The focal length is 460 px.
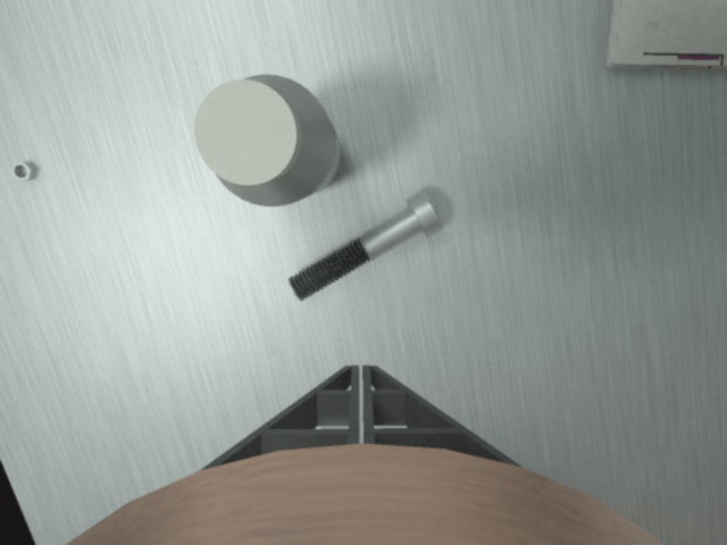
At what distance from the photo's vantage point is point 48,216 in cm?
26.4

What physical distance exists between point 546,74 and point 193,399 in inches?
11.03

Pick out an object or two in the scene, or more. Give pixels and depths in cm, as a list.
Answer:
- bolt (369, 245): 25.0 cm
- nut (18, 173): 25.7 cm
- bottle (267, 140): 13.7 cm

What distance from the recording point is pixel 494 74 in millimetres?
252

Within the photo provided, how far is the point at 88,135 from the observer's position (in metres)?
0.256

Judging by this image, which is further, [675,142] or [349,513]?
[675,142]

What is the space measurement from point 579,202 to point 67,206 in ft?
0.960

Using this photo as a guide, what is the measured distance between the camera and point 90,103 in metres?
0.252

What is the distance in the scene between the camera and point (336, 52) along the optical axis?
24.9 cm

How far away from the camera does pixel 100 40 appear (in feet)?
0.807

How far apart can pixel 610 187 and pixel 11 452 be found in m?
0.400

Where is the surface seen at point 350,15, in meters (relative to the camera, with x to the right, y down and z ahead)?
(-0.007, -0.136, 0.245)

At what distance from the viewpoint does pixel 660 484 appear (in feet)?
1.006

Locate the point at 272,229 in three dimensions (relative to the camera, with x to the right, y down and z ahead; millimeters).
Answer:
(-53, -25, 268)

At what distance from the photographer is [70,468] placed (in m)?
0.297

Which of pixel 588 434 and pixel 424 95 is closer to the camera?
pixel 424 95

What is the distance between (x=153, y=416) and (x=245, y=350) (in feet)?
0.242
